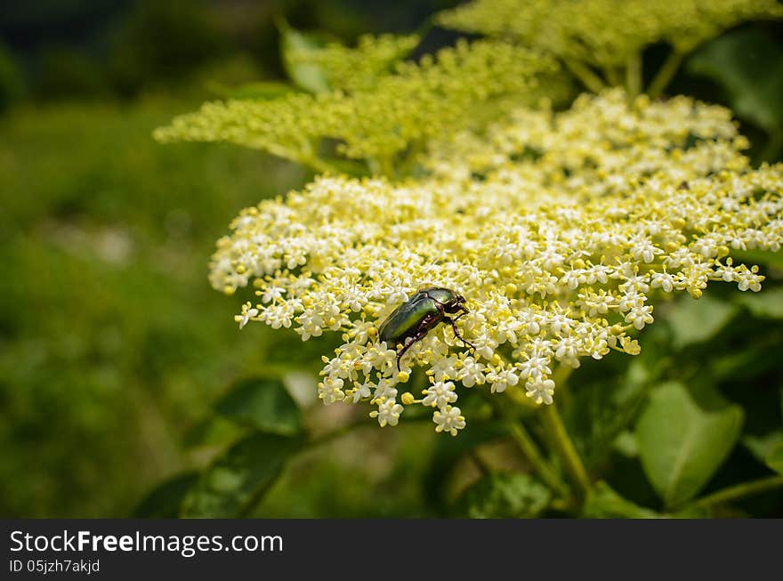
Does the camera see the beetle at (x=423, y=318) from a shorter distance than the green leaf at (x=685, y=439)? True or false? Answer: True.
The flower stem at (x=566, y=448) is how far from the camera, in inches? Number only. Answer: 9.7
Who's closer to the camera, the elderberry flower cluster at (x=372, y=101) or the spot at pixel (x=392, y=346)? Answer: spot at pixel (x=392, y=346)
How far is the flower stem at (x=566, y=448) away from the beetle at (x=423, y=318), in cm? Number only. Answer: 6.5
